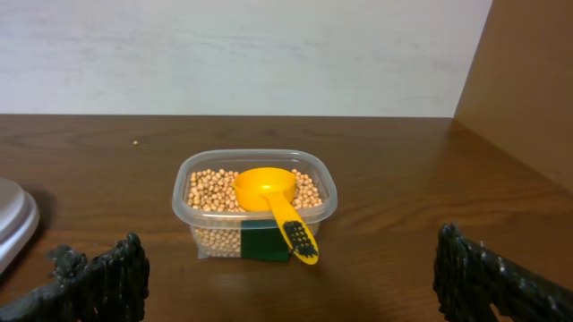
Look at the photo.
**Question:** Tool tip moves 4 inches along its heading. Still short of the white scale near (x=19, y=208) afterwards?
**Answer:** Yes

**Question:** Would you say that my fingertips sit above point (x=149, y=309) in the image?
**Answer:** Yes

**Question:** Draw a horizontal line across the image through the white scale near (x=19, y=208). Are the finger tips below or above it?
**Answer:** Below

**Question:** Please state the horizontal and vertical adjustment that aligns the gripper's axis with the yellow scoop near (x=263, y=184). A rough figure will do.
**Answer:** Left 1 inch; down 3 inches

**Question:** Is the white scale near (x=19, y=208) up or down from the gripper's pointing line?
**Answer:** Down

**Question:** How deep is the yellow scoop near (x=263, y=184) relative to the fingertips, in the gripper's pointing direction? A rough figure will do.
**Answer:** 8 inches

